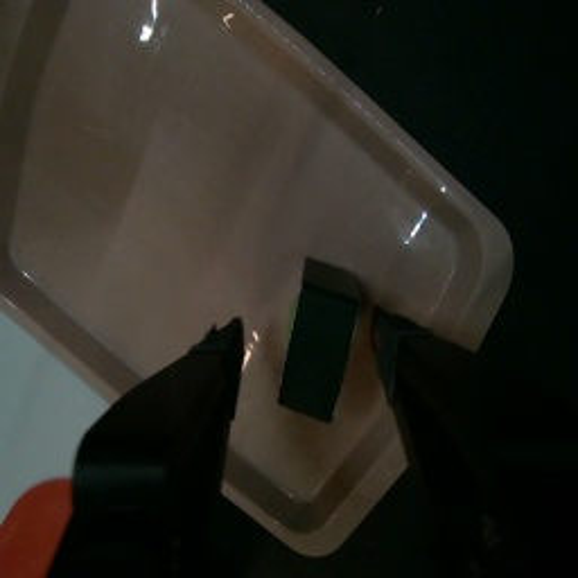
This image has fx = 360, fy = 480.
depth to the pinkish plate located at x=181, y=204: 0.154 metres
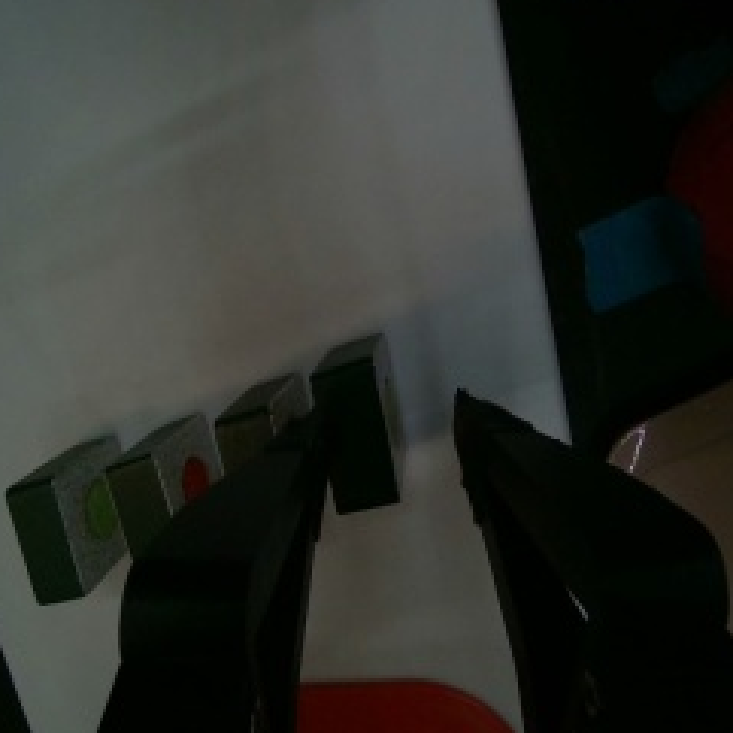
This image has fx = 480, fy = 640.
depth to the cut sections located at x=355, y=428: 0.151 metres
